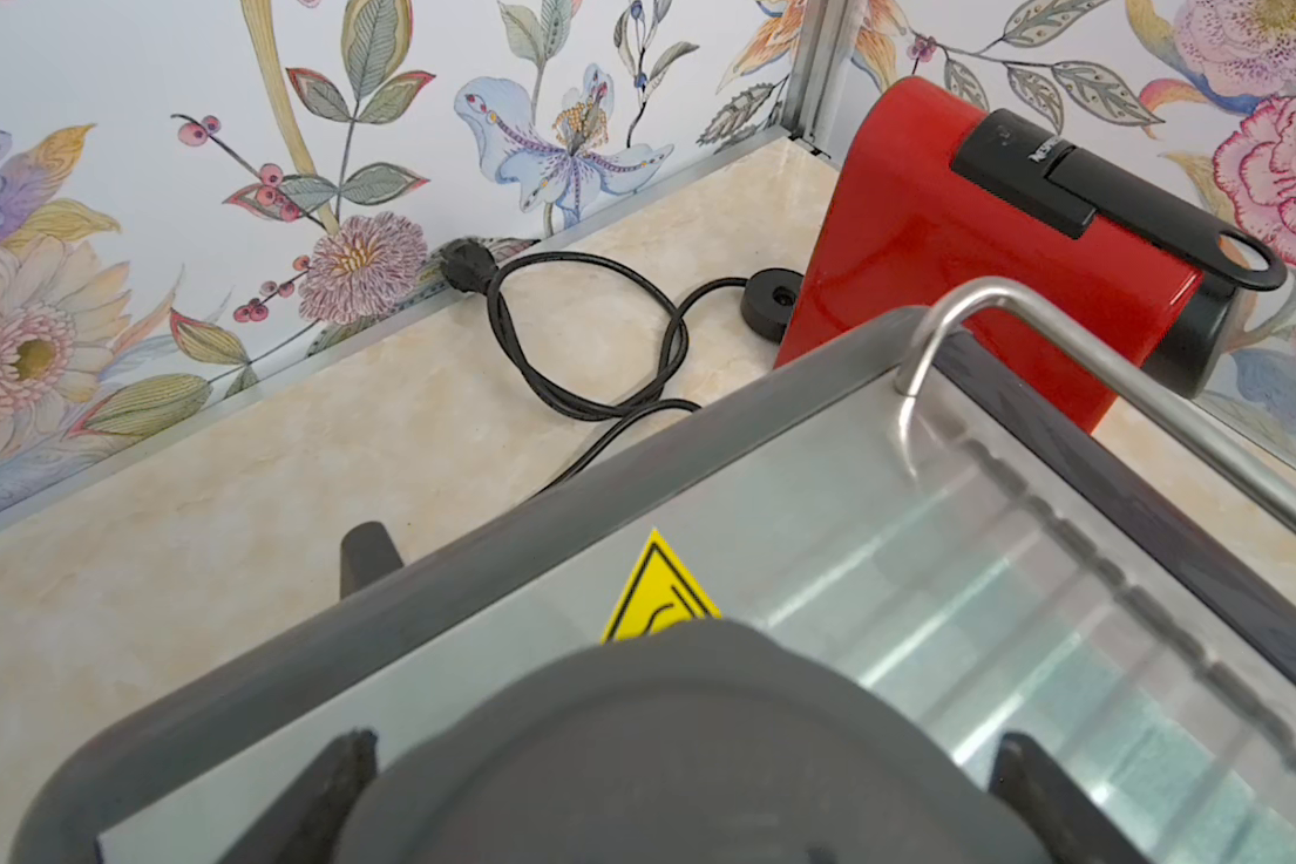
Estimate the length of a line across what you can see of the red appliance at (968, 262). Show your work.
Actual size ≈ 20.2 cm
Edge pixels: (827, 213), (1215, 350)
Size in the image = √((1215 - 827)² + (350 - 213)²) = 411 px
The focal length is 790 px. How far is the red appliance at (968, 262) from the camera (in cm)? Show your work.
Distance = focal length · actual size / size in the image = 790 · 20.2 / 411 = 38.8 cm
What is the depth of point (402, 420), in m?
0.483
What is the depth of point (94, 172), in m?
0.377
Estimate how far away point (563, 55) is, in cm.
55.6
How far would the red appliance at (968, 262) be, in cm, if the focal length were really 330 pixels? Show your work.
Distance = focal length · actual size / size in the image = 330 · 20.2 / 411 = 16.2 cm
